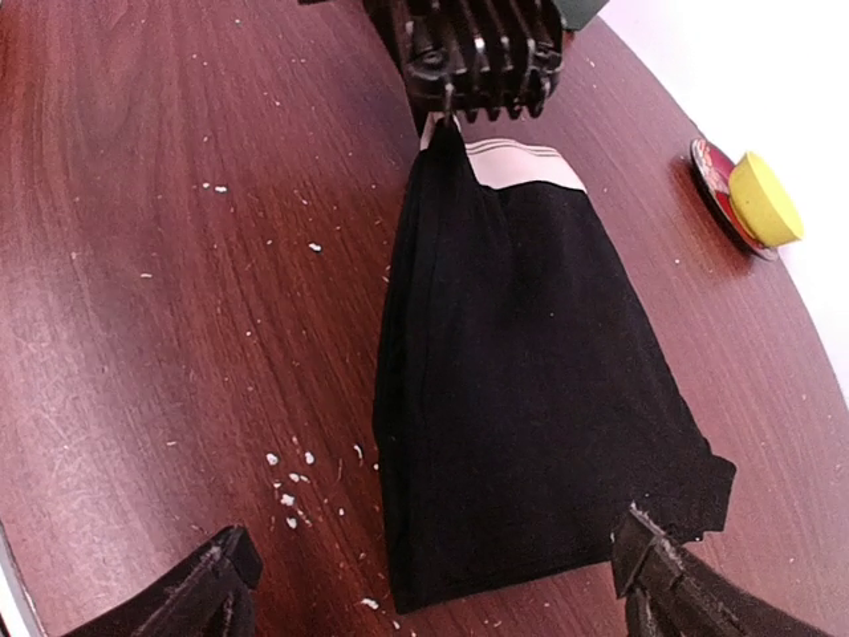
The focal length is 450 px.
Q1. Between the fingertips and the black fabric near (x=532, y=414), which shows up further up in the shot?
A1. In the shot, the black fabric near (x=532, y=414) appears further up.

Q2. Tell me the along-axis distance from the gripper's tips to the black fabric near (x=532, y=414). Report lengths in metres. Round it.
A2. Roughly 0.09 metres.

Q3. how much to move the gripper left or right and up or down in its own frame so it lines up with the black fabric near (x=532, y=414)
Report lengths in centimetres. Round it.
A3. You'd move 4 centimetres to the right and 3 centimetres down.

